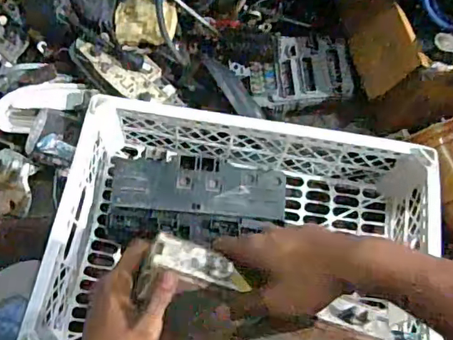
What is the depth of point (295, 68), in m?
0.738
